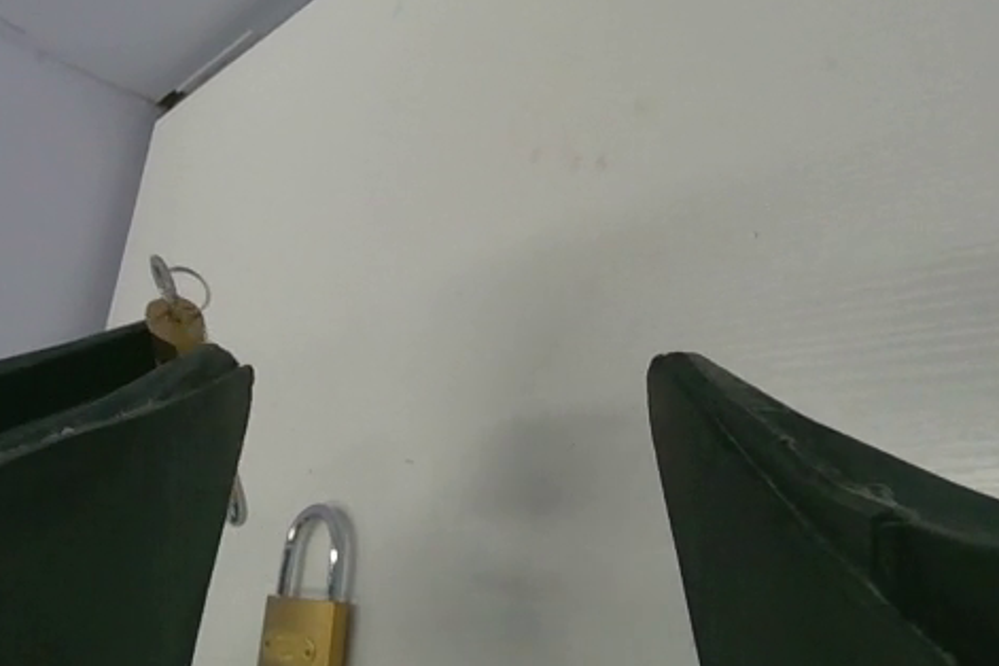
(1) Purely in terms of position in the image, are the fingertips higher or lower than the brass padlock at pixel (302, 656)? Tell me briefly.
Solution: The fingertips are higher in the image.
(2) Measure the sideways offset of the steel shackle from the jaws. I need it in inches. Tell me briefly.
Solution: Probably 2.8 in left.
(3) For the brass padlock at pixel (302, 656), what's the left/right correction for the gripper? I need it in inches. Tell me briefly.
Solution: Should be 3.0 in left.
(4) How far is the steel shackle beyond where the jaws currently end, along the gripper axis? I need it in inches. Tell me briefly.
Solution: 4.2 in ahead.
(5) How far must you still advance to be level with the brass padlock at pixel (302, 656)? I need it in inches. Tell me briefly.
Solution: Around 1.3 in to go.
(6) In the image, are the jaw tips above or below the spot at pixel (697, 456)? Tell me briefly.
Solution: In the image, the jaw tips are above the spot at pixel (697, 456).
